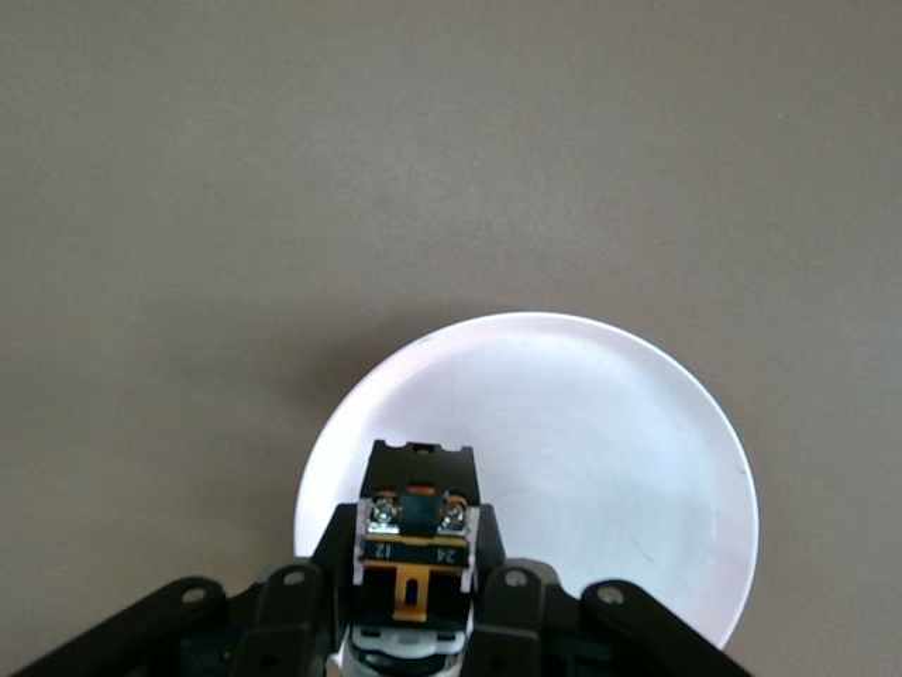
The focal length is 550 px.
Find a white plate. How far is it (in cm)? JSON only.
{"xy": [612, 466], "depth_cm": 22.7}
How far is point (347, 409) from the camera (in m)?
0.215
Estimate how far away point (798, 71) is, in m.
0.218
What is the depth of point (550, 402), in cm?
22.3
